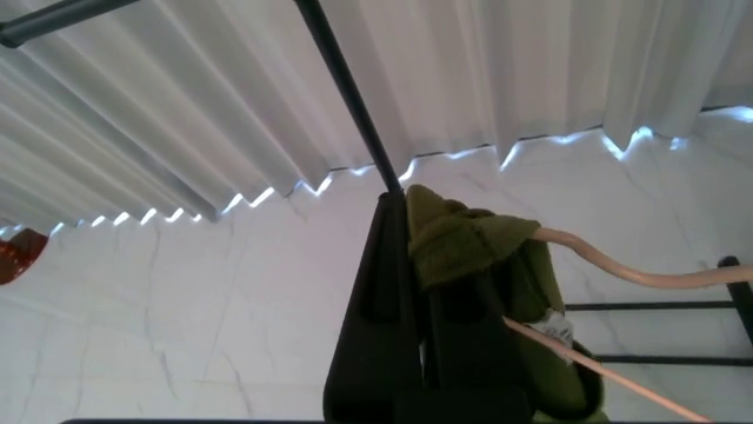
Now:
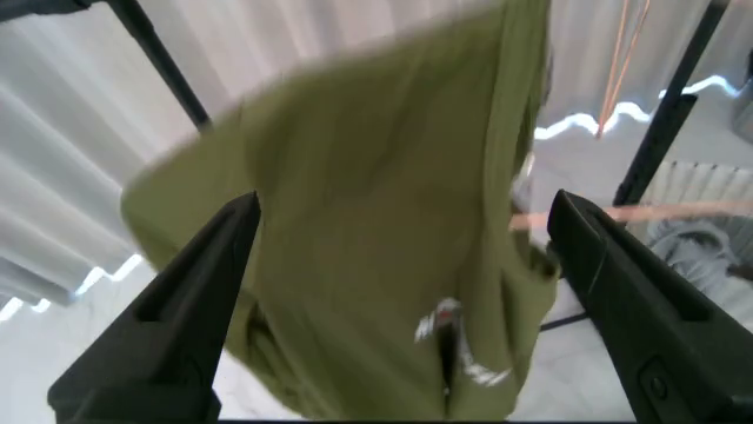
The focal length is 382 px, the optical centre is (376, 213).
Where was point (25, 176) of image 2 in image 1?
[194, 108]
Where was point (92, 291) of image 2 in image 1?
[233, 212]
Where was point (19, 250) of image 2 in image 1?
[185, 170]
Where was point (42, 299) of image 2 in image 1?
[198, 214]
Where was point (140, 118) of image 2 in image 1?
[288, 63]
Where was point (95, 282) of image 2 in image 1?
[235, 204]
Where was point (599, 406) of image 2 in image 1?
out of view
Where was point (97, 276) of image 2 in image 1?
[237, 200]
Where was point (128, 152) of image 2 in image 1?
[275, 94]
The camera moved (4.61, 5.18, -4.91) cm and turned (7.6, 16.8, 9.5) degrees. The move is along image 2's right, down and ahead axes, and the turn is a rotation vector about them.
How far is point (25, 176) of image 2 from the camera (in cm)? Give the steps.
In image 1: (194, 108)
Lens distortion: small
With the camera's turn undone = (194, 108) rotated by (-7.6, -16.8, -9.5) degrees = (22, 192)
Parallax in y = 192 − 176 = 16 px
Pixels from centre = 192 − 213 = -21 px
Depth = (focal length × move down − pixels from centre × move ahead) / parallax = (382 × 5.18 − (-21) × (-4.91)) / 16 = (1978.76 − 103.11) / 16 = 1875.65 / 16 = 117.2 cm
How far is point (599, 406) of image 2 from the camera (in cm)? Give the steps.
In image 1: out of view, so can't triangulate
Estimated depth ≈ 100.9 cm
